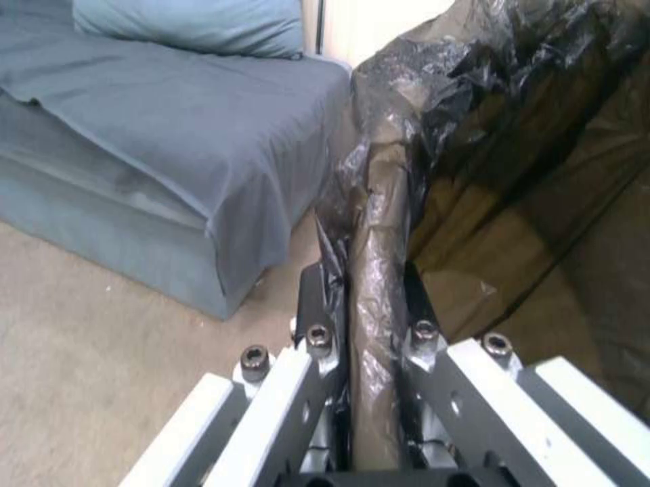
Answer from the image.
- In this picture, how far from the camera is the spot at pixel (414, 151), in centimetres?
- 12.8 cm.
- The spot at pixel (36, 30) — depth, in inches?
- 34.2 in.
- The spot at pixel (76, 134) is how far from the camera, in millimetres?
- 559 mm.
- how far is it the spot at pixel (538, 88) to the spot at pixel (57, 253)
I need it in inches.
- 37.8 in.
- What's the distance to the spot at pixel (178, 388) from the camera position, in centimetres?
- 59.1 cm.
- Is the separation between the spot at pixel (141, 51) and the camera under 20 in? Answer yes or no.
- No.
